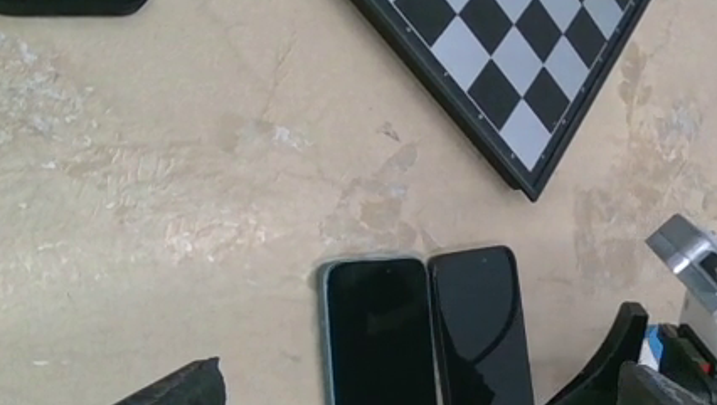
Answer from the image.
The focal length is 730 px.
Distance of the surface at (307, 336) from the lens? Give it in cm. 39.6 cm
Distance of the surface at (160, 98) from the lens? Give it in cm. 37.6 cm
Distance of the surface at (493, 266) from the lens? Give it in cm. 46.4 cm
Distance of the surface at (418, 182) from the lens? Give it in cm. 45.2 cm
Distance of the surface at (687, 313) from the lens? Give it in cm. 33.5 cm
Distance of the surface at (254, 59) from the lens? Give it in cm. 40.6 cm
